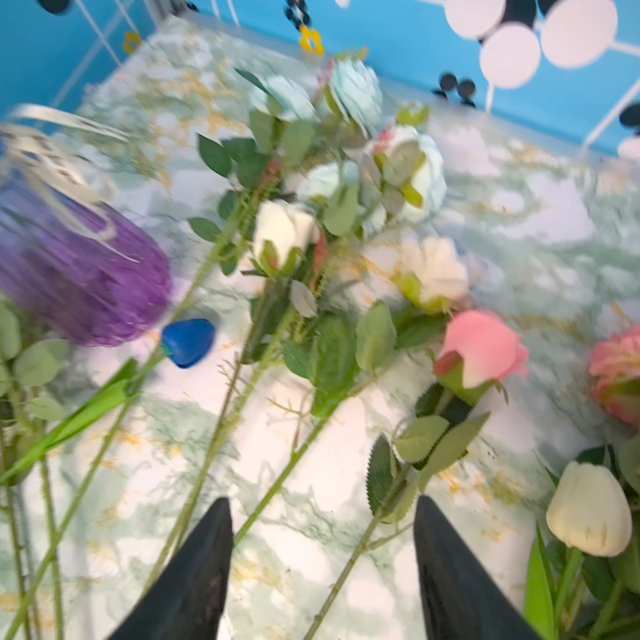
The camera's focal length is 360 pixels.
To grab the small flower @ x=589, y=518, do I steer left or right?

right

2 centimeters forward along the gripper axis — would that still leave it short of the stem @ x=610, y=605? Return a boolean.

true

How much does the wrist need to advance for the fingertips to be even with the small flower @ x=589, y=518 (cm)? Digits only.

6.5

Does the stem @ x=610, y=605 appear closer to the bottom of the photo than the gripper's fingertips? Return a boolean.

true

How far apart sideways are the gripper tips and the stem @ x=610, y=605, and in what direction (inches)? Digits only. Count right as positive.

6.7

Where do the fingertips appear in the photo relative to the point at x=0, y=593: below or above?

above

